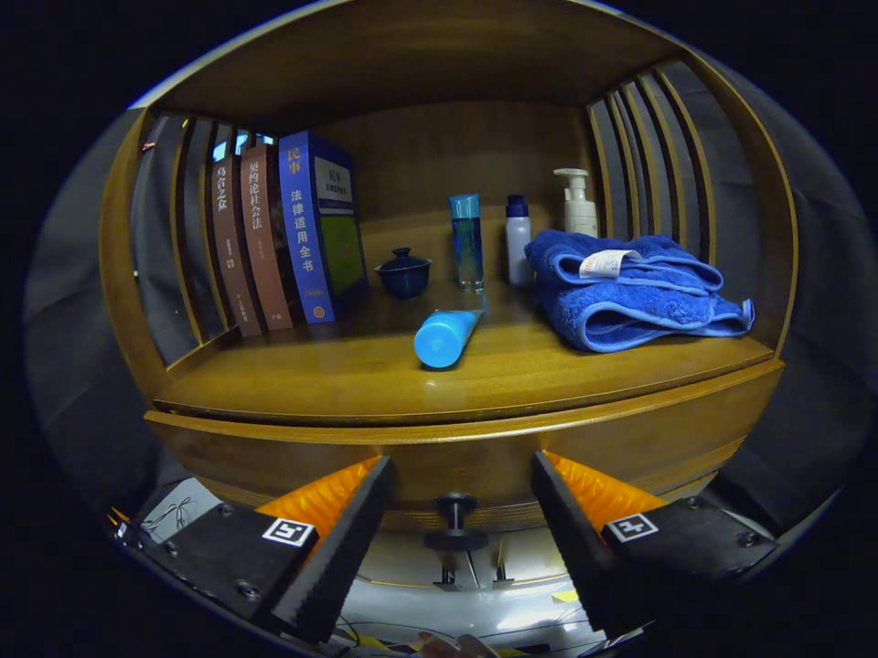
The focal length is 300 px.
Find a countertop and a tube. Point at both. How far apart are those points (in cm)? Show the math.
Countertop: pixel (344, 375), depth ~ 19.2 cm
Tube: pixel (444, 336), depth ~ 18.7 cm
Gap across the image ~ 7.5 cm
Depth gap = 19.2 - 18.7 = 0.5 cm
Straight-line distance = sqrt(gap across the image**2 + depth gap**2) = sqrt(7.5**2 + 0.5**2) = 7.5 cm
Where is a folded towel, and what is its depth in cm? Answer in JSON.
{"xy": [627, 292], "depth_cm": 17.6}
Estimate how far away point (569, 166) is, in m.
0.38
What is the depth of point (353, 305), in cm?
37.6
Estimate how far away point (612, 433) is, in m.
0.13
